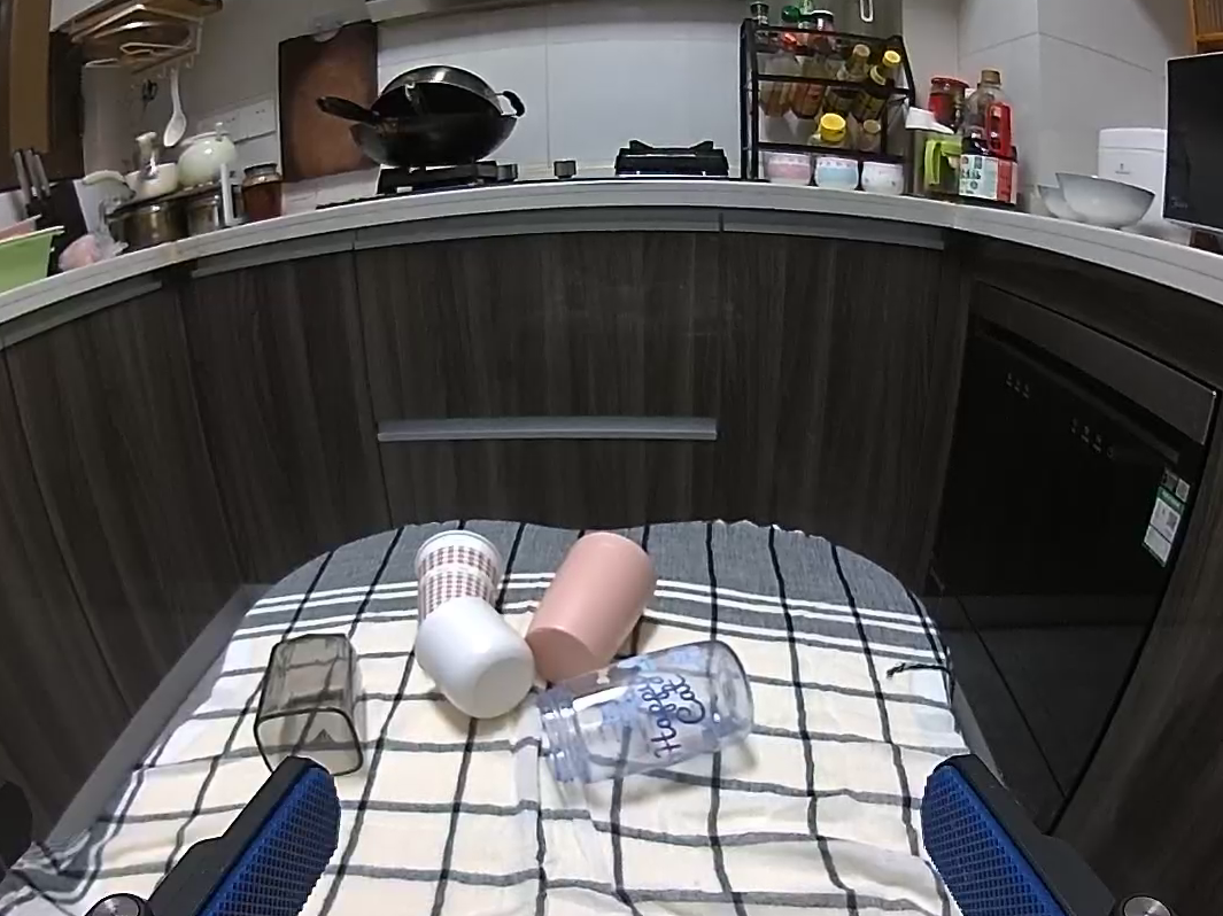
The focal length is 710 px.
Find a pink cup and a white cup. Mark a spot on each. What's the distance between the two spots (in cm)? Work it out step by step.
Pink cup: pixel (603, 587), depth: about 51.0 cm
White cup: pixel (469, 650), depth: about 45.5 cm
Difference across the image: about 9.5 cm
Depth difference = 51.0 - 45.5 = 5.5 cm
Straight-line distance = sqrt(difference across the image^2 + depth difference^2) = sqrt(9.5^2 + 5.5^2) = 11.0 cm
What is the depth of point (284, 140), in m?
1.383
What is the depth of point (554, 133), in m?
1.408
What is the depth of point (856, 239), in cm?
98.1
